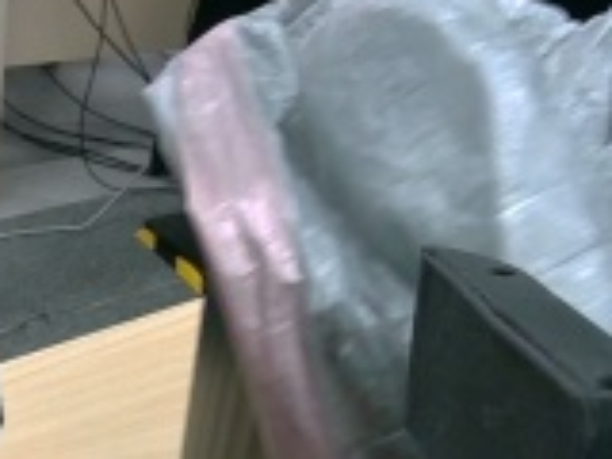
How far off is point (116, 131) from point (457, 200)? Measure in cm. Best guess: 215.7 centimetres.
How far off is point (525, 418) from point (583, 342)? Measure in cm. Best guess: 0.9 centimetres.
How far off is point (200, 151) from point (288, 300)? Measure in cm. Best guess: 4.0 centimetres.
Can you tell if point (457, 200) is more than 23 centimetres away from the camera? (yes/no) No
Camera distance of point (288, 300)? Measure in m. Maybe 0.131 metres.
